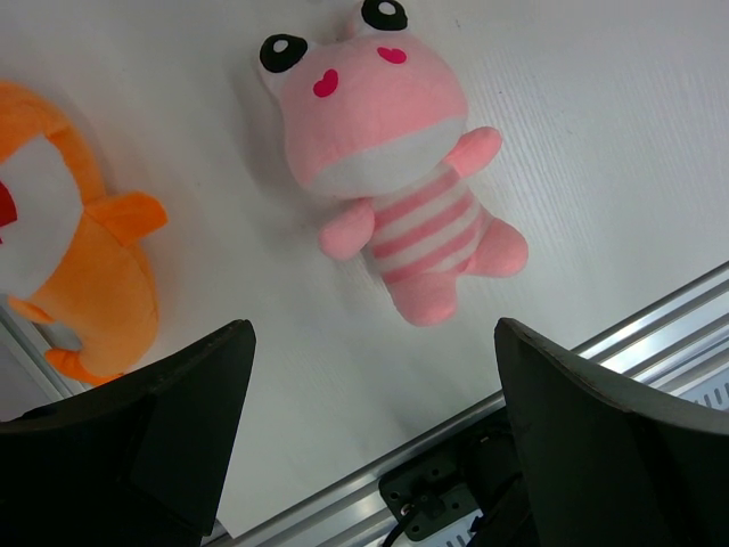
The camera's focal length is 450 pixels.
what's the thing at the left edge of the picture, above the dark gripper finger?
an orange and white plush toy
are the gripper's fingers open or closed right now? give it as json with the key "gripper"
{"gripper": "open"}
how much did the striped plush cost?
the photo doesn't show a price, so i can't tell.
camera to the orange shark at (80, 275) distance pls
about 245 millimeters
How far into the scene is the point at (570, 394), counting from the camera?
about 91 millimeters
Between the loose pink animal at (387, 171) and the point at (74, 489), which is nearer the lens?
the point at (74, 489)
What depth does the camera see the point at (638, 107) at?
about 341 millimeters
